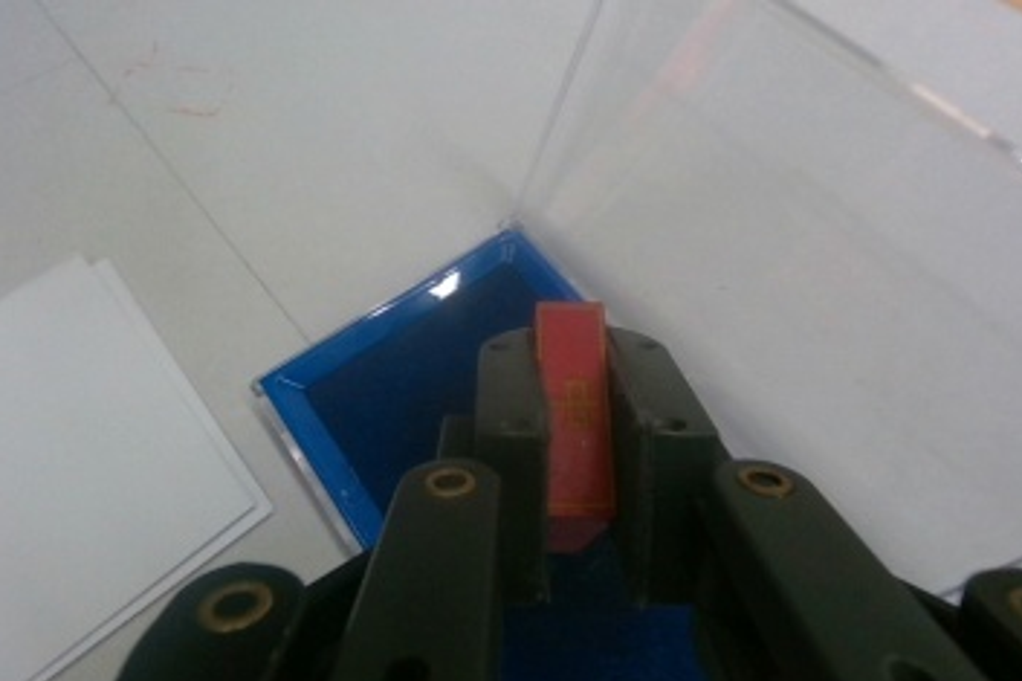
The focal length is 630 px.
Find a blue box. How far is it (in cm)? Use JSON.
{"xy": [392, 383], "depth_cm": 16.2}
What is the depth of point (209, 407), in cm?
17.6
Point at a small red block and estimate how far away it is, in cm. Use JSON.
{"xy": [571, 421], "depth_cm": 9.3}
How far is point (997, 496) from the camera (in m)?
0.162
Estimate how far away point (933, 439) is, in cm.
17.0
